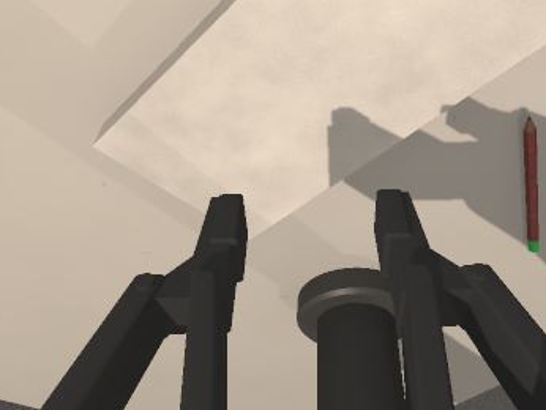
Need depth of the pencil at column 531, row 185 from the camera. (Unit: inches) 12.1 inches
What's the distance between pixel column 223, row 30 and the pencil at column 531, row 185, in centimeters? 20.4 centimeters
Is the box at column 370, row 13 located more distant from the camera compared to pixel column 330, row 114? no
